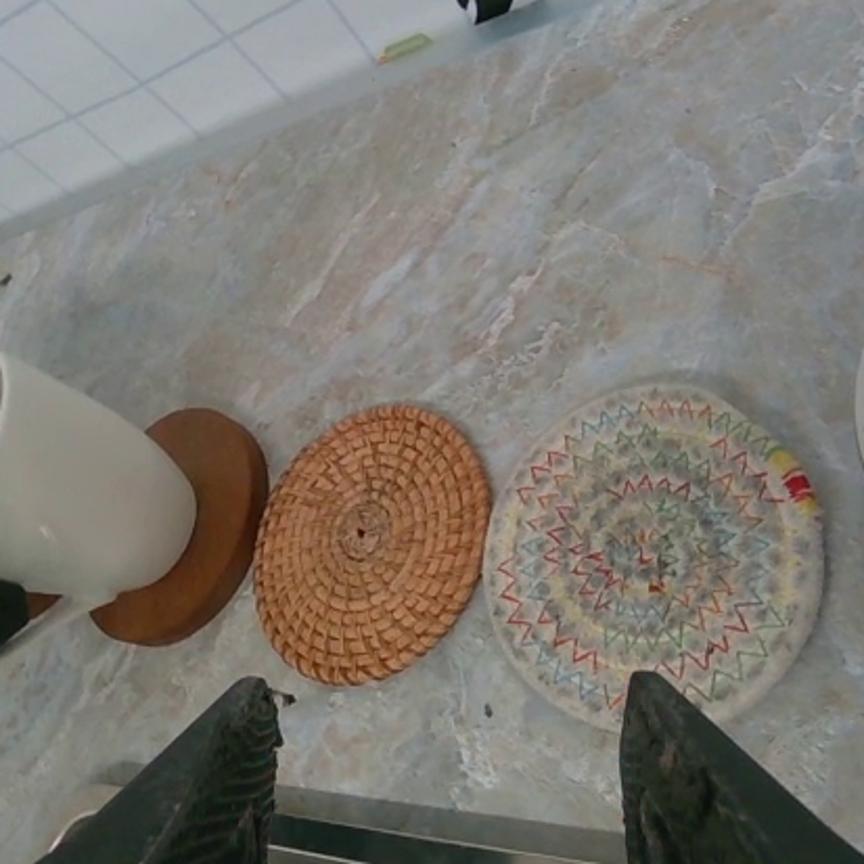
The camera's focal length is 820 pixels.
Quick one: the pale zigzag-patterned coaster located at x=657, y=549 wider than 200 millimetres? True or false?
false
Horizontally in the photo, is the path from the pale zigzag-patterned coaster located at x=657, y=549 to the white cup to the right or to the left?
left
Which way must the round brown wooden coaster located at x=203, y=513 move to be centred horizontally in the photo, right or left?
right
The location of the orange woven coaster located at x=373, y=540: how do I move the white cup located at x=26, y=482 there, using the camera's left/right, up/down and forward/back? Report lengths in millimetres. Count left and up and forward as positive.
(-117, -24, 28)
